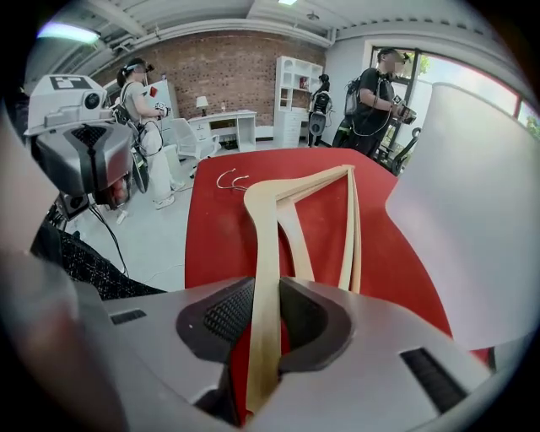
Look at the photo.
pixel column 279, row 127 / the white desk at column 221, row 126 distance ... 129.9 cm.
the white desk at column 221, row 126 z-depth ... 238.7 cm.
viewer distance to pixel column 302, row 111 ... 256.3 cm.
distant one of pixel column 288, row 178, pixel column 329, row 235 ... Pixel column 288, row 178.
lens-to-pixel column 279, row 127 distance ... 259.5 cm.
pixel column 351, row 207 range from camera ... 19.3 cm.
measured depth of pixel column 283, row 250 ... 14.6 cm.
